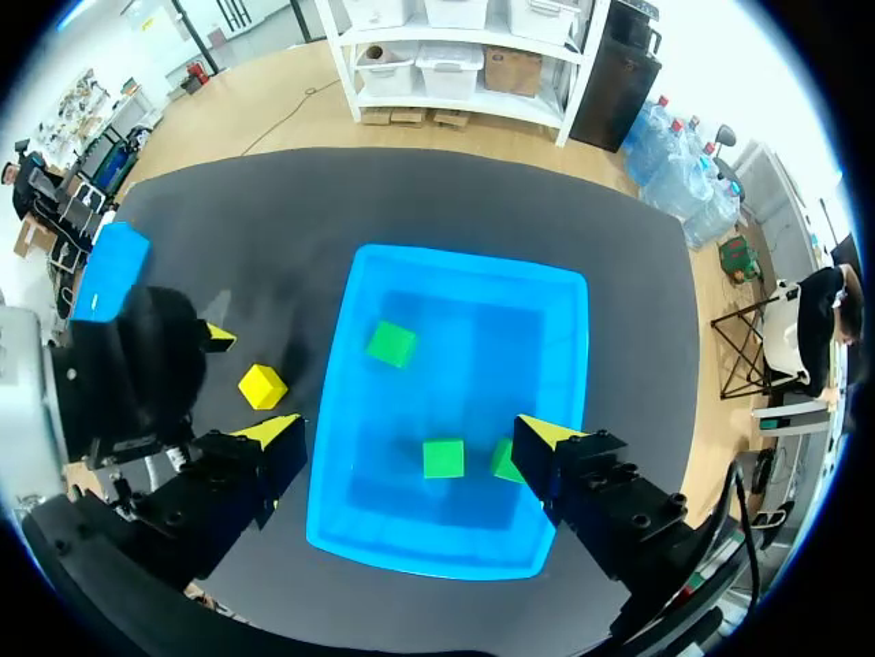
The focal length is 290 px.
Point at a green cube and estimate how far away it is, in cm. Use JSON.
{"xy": [393, 342], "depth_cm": 22.1}
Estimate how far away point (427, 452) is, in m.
0.194
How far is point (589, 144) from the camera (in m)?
1.133
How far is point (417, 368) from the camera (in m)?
0.245
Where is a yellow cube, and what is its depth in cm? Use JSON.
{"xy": [263, 386], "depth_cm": 22.5}
